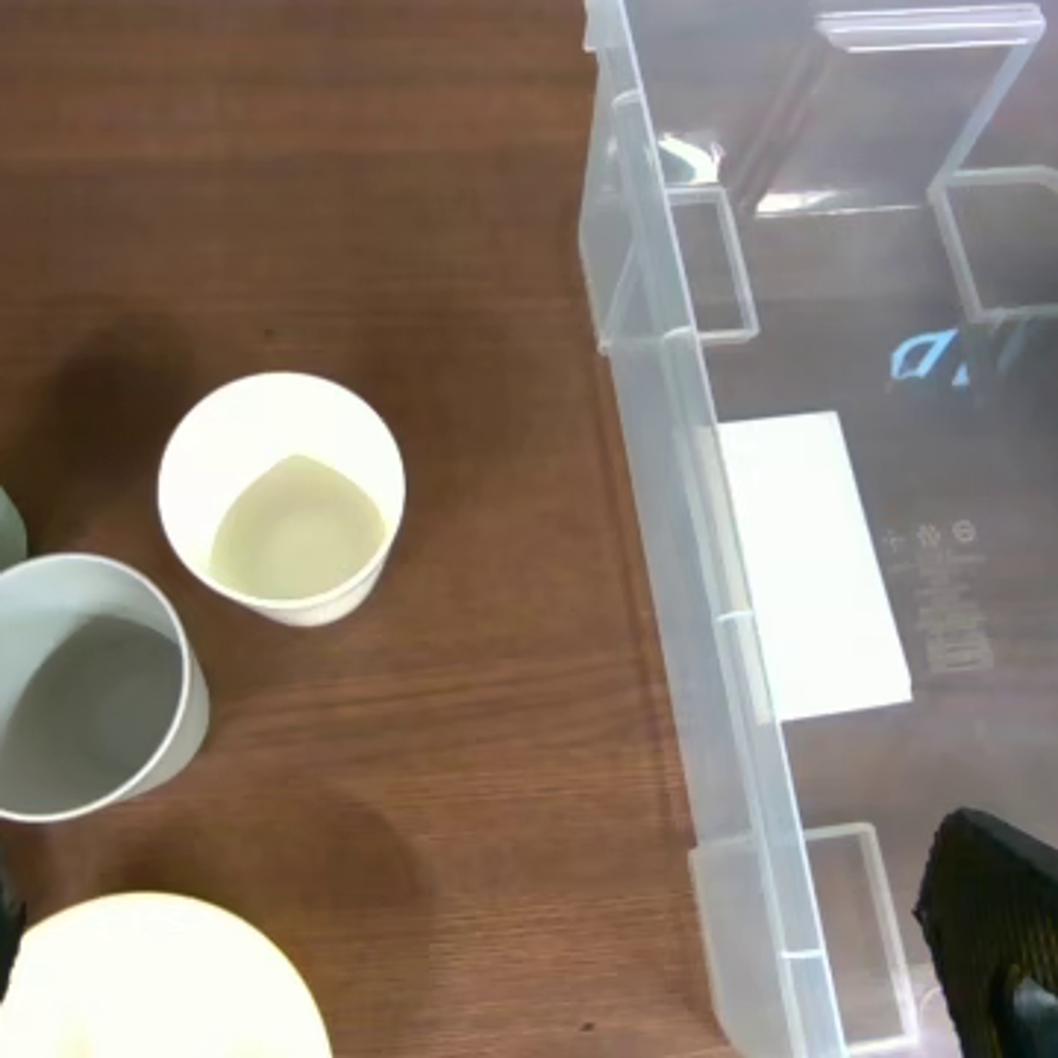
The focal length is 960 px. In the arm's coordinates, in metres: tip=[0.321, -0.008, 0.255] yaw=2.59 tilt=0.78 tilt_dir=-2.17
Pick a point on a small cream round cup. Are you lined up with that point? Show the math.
Small cream round cup: at (60, 680)
Spot straight below the gripper: (438, 858)
Offset right in the image ≈ -0.139 m
Offset up in the image ≈ 0.059 m
Image right, in the arm's axes = (cos(yaw), sin(yaw)) = (cos(2.59), sin(2.59)) = (-0.852, 0.524)
Image up, in the arm's axes = (-sin(yaw), cos(yaw)) = (-0.524, -0.852)
Move = offset right * image right + offset up * image up = -0.139 * (-0.852, 0.524) + 0.059 * (-0.524, -0.852) = (0.088, -0.123) m
Target = tip + move = (0.321, -0.008) + (0.088, -0.123) = (0.409, -0.131) m
Length of the move = sqrt(0.088^2 + (-0.123)^2) = 0.151 m
Lined up (within 0.02 m)? 0.151 >= 0.02, so no
